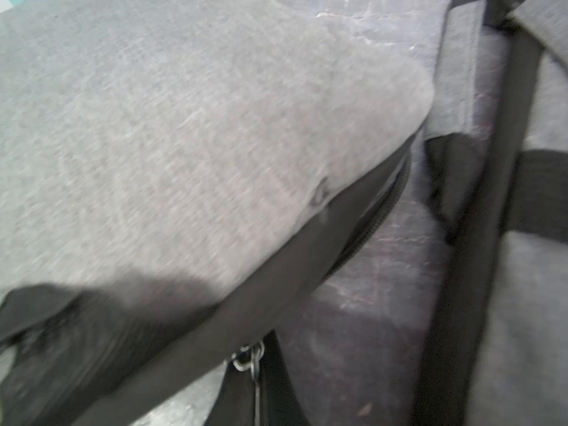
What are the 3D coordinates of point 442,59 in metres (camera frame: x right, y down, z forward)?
(0.090, -0.083, 0.147)

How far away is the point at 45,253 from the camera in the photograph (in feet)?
0.20

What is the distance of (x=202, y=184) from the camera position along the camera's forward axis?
0.07 meters

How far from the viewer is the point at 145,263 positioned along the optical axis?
0.06 meters

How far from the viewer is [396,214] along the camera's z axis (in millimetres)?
120

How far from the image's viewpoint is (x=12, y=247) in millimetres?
65

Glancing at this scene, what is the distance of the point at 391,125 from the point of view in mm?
95

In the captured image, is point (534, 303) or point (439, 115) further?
point (439, 115)

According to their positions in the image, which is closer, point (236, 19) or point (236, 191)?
point (236, 191)

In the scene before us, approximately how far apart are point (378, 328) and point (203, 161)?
93 mm

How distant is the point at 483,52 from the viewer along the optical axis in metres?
0.14

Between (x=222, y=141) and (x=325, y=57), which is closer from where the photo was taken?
(x=222, y=141)

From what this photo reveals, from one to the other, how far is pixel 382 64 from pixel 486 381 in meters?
0.11

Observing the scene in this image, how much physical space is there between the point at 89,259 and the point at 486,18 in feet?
0.74

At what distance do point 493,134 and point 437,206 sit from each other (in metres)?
0.04

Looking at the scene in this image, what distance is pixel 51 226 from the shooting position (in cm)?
6.5

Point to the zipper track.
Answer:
[373,217]

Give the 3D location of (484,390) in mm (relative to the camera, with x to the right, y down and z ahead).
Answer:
(59, 49, 78)
